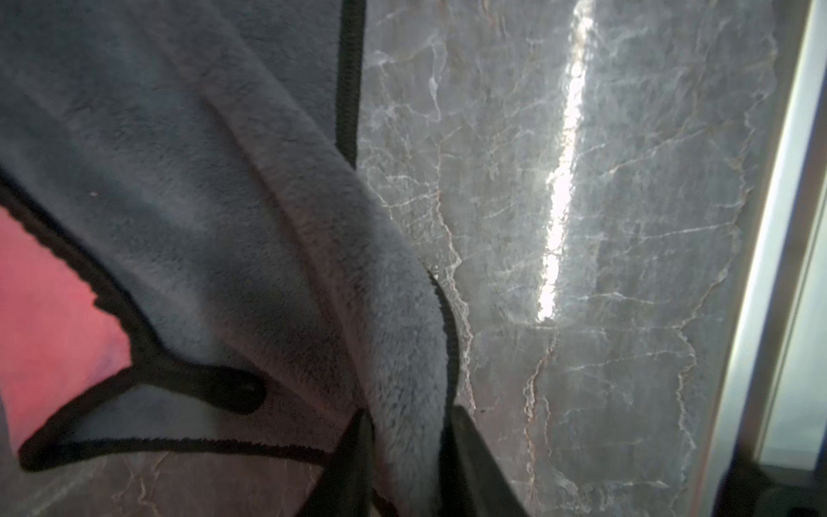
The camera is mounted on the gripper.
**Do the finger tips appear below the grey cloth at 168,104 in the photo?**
Yes.

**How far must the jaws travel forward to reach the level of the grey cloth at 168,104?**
About 0.054 metres.

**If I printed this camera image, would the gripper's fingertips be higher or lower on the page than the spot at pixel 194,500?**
Higher.

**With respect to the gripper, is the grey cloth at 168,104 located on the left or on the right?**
Left.

